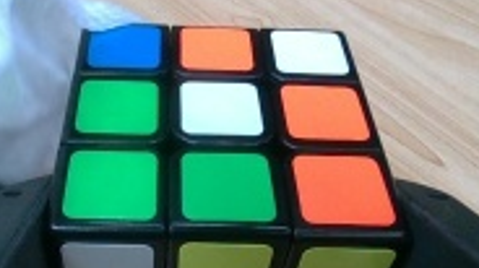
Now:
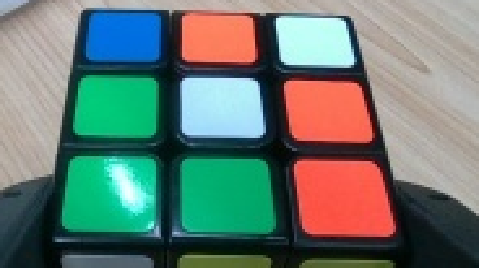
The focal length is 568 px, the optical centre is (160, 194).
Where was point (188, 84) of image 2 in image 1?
moved
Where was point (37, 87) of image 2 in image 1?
hidden
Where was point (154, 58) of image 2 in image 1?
moved
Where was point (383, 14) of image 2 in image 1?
[399, 109]
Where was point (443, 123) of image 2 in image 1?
hidden
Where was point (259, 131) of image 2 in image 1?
moved
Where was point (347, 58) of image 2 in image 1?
moved
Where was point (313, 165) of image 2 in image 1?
moved
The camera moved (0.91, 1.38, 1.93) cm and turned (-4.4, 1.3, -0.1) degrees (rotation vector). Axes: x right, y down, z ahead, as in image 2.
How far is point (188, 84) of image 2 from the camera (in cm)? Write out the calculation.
Same point in image 1: it moved, so can't triangulate
Depth: about 8.9 cm
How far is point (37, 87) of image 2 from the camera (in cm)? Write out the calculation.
Same point in image 1: hidden, so can't triangulate
Depth: about 18.0 cm
